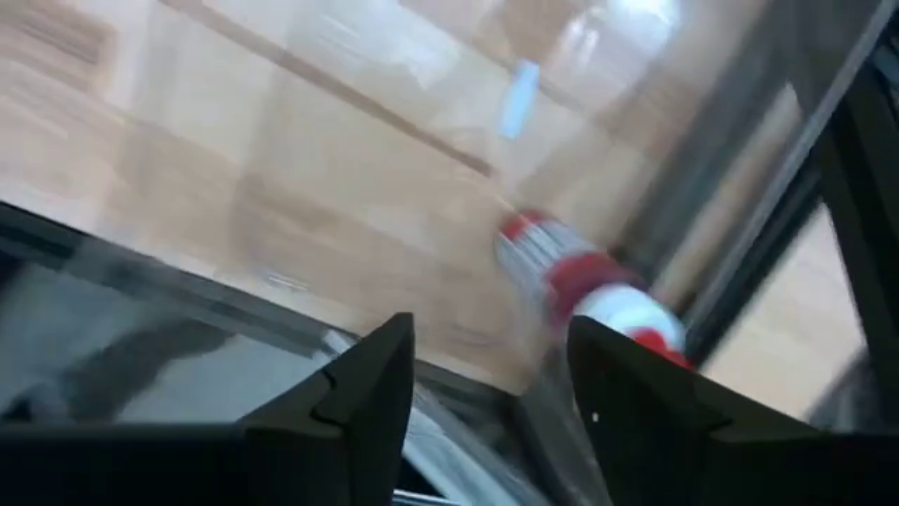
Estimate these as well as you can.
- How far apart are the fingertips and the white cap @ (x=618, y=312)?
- 46 millimetres
